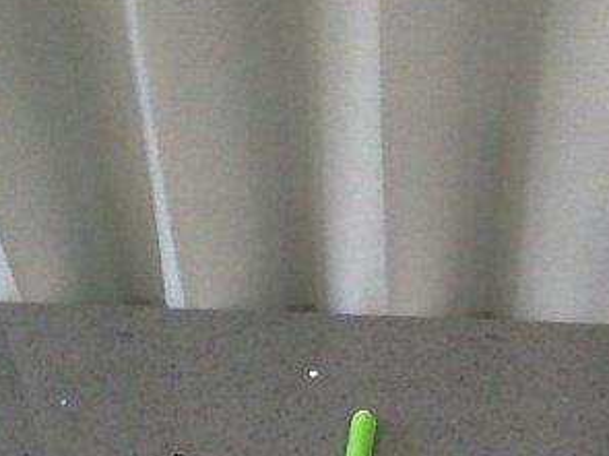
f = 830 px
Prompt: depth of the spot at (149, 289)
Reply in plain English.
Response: The camera is separated from the spot at (149, 289) by 722 millimetres.

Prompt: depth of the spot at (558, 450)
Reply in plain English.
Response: The camera is separated from the spot at (558, 450) by 496 millimetres.

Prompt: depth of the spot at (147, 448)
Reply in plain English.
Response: The camera is separated from the spot at (147, 448) by 524 millimetres.

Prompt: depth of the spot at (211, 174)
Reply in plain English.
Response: The camera is separated from the spot at (211, 174) by 629 millimetres.

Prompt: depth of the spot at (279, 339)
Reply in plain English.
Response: The camera is separated from the spot at (279, 339) by 634 millimetres.

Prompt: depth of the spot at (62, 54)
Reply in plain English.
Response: The camera is separated from the spot at (62, 54) by 630 millimetres.

